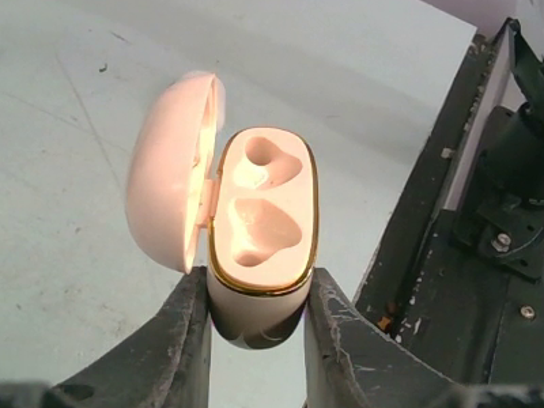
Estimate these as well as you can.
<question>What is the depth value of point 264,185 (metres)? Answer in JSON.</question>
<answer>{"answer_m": 0.130}</answer>
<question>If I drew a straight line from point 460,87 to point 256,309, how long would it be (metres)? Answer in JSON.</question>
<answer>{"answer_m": 0.531}</answer>
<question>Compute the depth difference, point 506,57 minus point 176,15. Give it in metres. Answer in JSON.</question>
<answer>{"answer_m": 0.106}</answer>
